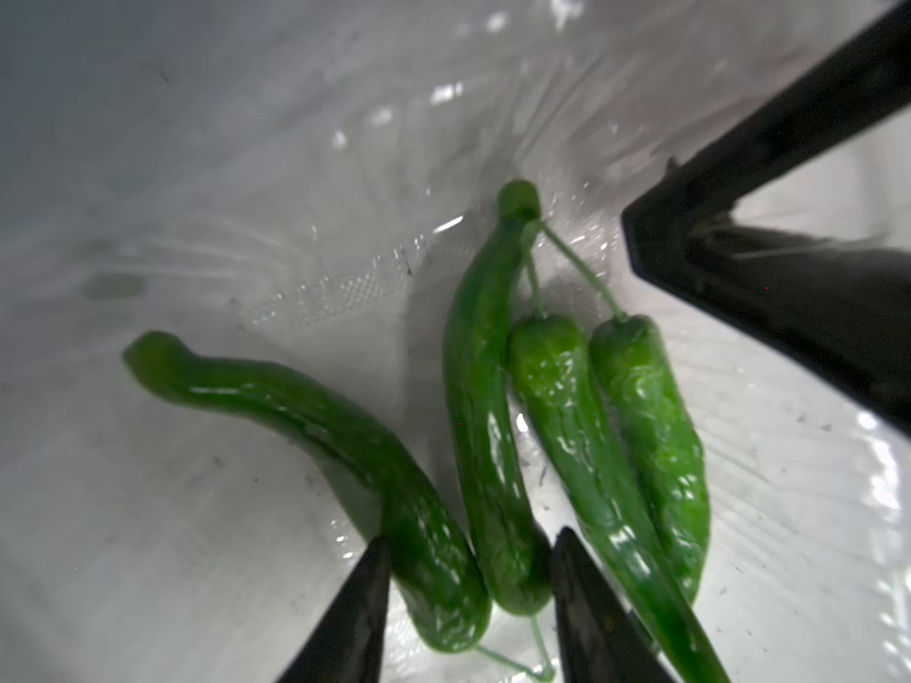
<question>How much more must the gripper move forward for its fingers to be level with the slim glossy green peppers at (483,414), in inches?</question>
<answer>0.3 in</answer>
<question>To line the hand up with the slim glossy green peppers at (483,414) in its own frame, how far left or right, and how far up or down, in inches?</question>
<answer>0.2 in to the right / 1.3 in up</answer>
